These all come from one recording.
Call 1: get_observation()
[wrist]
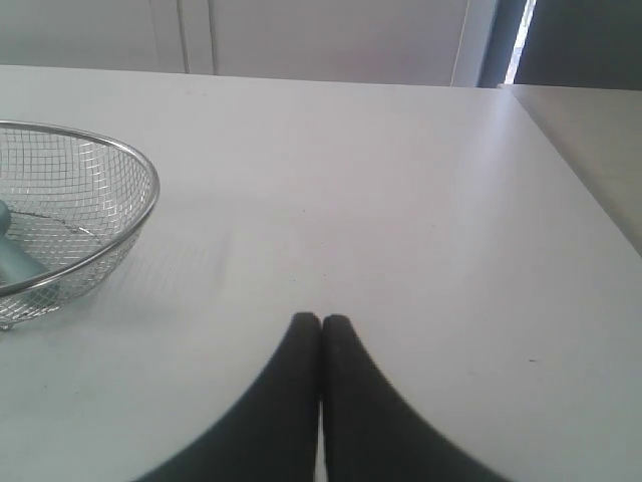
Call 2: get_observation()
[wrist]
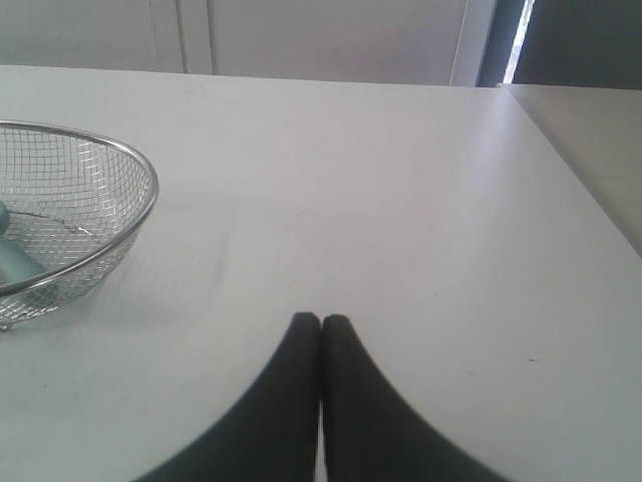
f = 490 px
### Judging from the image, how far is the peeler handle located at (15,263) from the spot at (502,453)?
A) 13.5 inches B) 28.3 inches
A)

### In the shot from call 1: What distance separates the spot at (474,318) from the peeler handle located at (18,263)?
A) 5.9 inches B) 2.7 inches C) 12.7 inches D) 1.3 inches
C)

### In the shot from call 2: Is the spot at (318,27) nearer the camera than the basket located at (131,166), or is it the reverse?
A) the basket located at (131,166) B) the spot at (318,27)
A)

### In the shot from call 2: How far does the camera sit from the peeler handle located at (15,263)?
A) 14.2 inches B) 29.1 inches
A)

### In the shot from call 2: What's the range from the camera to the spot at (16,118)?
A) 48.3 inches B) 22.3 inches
B)

